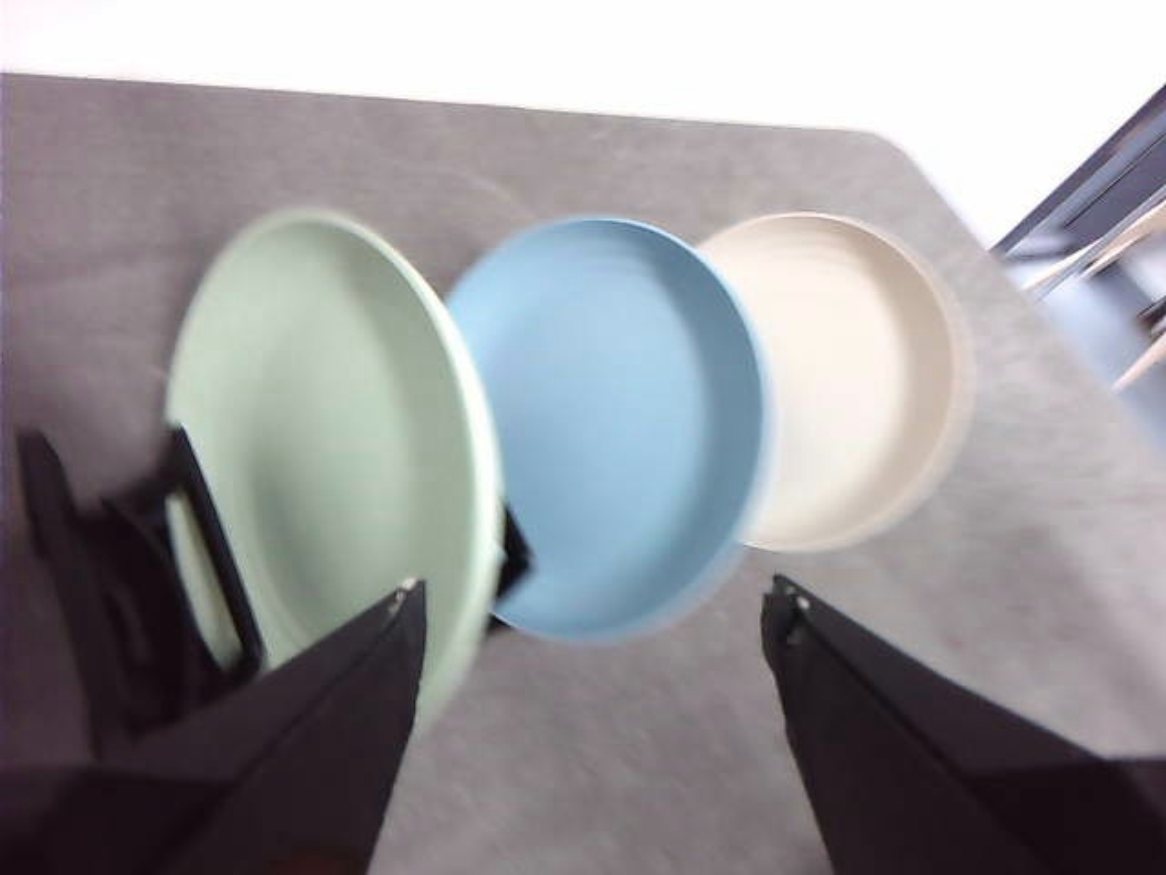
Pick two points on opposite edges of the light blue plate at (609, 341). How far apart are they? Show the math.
True size ≈ 19.5 cm
Edge pixels: (588, 219), (650, 630)
Apparent size = √((650 − 588)² + (630 − 219)²) = 416 px
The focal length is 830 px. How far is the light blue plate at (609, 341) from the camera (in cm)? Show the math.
Distance = focal length × true size / apparent size = 830 × 19.5 / 416 = 38.9 cm
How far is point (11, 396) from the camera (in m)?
0.39
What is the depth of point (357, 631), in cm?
11.0
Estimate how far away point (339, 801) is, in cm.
9.8
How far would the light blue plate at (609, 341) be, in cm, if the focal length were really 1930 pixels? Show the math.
Distance = focal length × true size / apparent size = 1930 × 19.5 / 416 = 90.5 cm
